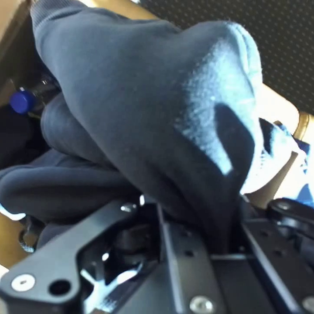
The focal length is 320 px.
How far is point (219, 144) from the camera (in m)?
0.113
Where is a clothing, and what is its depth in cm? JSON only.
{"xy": [142, 96], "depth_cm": 11.2}
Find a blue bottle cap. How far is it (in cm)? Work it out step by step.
Location: (22, 101)
Opposite edges: (14, 93), (31, 110)
Span in pixels = √((31 - 14)² + (110 - 93)²) = 24 px
Physical span ≈ 3.3 cm
Depth = focal length · physical span / span in pixels = 320 · 3.3 / 24 = 44.0 cm
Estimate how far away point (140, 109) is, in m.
0.111
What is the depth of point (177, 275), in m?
0.078
